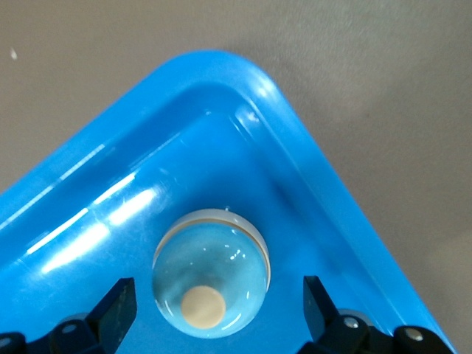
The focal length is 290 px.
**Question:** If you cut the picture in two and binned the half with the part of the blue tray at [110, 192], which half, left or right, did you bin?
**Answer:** Left

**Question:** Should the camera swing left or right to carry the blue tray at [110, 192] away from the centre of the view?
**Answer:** Right

